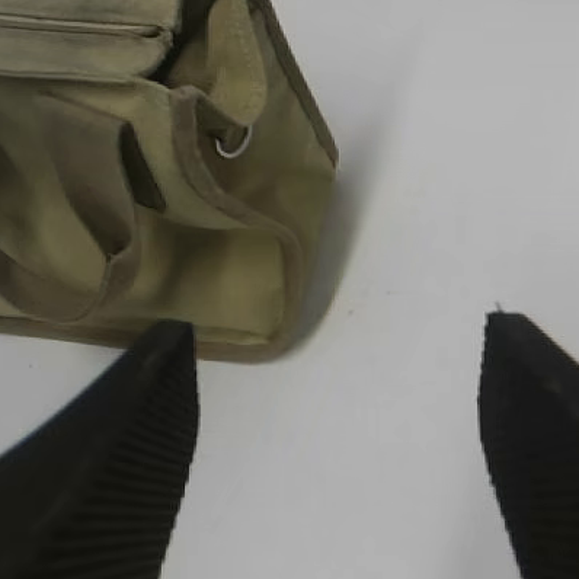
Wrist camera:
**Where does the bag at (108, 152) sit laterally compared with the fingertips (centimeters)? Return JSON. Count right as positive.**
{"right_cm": -9.2}

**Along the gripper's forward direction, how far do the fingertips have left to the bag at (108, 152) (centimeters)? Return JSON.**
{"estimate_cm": 18.5}

